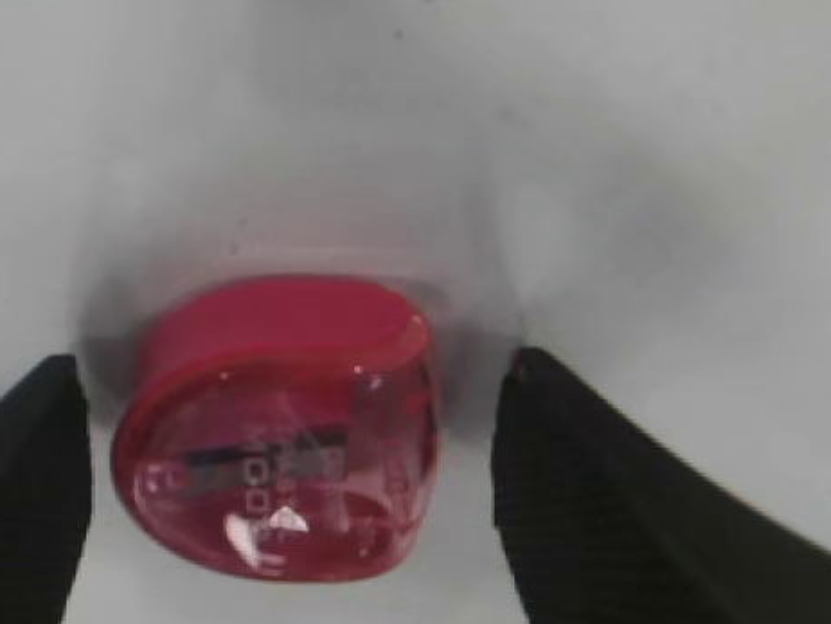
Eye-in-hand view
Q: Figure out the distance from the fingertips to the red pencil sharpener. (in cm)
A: Distance from the fingertips to the red pencil sharpener: 1.5 centimetres.
